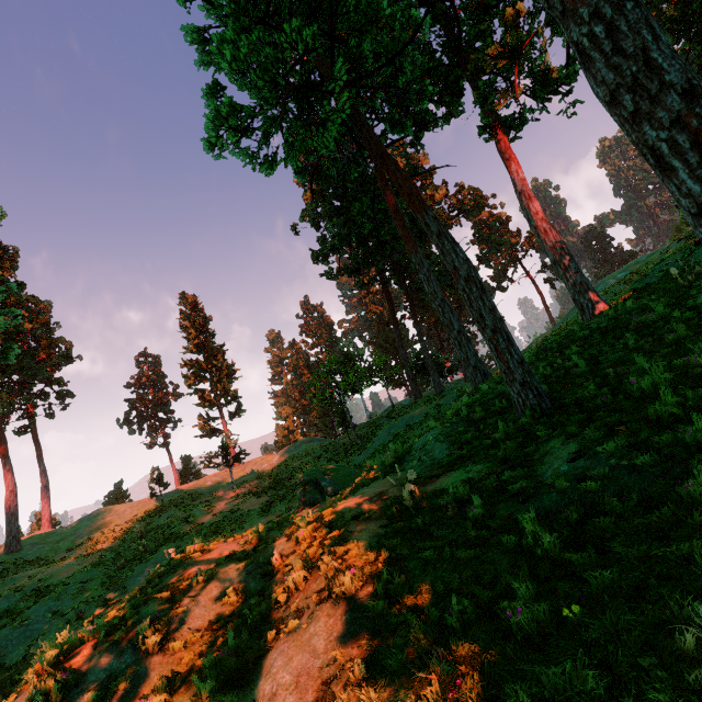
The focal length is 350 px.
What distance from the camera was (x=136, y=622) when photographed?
289 inches

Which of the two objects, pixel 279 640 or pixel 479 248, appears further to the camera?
pixel 479 248

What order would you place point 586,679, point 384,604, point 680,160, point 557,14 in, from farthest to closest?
point 557,14 → point 680,160 → point 384,604 → point 586,679

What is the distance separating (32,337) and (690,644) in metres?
60.2

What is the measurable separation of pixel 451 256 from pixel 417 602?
24.2ft

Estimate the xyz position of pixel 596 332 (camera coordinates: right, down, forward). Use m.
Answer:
(8.06, -0.60, 11.55)

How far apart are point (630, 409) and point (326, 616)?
5.45 meters

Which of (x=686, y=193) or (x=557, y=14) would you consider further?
(x=557, y=14)

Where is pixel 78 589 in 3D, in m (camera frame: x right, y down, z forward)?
(-13.77, 12.05, 17.73)

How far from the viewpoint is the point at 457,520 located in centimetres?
602

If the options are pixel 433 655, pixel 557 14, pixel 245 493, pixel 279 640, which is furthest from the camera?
pixel 245 493

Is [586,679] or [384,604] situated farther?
[384,604]

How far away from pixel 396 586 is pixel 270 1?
20226mm

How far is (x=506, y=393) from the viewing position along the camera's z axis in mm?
11000

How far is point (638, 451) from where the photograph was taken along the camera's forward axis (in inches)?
176

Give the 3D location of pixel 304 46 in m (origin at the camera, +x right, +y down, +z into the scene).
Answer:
(-1.24, -8.07, 9.30)

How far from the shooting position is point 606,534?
3.80 metres

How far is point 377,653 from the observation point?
4.17m

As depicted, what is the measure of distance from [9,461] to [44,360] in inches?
807

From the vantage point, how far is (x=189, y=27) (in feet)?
34.2

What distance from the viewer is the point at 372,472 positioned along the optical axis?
11844mm

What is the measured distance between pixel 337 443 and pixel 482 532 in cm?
2693

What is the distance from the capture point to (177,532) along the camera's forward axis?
21.2 metres
